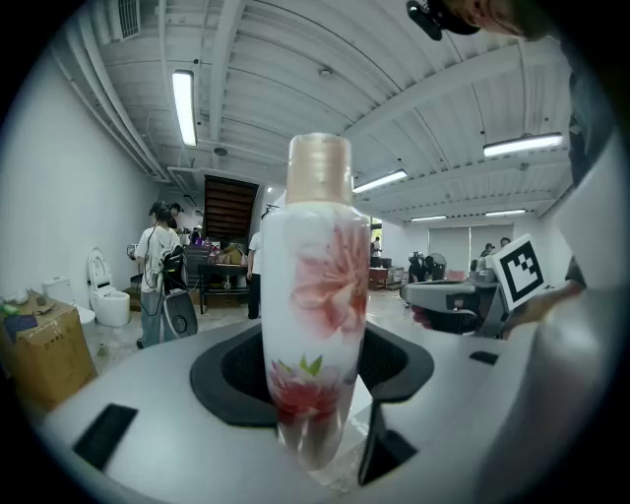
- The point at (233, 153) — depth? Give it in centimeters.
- Its depth is about 227.2 centimeters.
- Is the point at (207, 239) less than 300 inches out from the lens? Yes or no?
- yes
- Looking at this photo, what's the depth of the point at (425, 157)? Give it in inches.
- Roughly 75.7 inches from the viewpoint.
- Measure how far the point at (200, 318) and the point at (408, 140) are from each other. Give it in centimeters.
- approx 419.7 centimeters
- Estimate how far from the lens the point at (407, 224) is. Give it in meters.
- About 6.384 meters.
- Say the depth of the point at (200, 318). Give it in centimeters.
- Approximately 190.2 centimeters.
